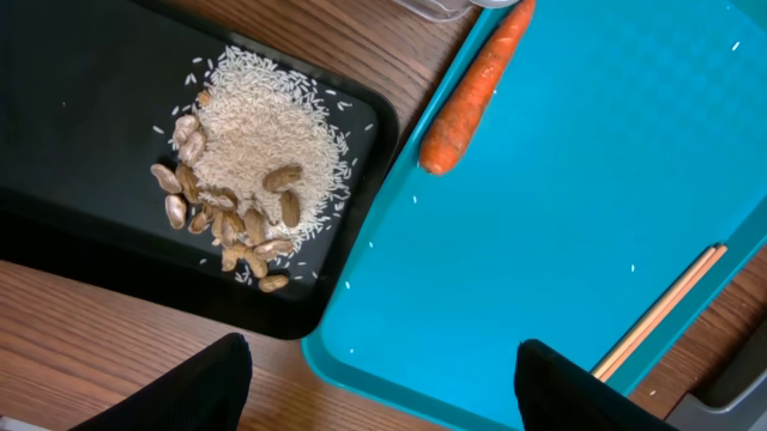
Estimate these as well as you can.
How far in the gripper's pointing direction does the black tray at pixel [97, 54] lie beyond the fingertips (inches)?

7.6 inches.

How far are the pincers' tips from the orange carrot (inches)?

7.5 inches.

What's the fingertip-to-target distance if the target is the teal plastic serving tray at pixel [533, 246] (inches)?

9.9 inches.

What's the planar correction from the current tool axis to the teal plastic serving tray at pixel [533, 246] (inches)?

Right by 4.8 inches, then down by 3.5 inches.

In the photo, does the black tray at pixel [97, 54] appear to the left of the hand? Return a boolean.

True

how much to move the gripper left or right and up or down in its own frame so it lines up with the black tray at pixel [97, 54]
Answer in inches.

Left by 7.1 inches, then up by 2.2 inches.

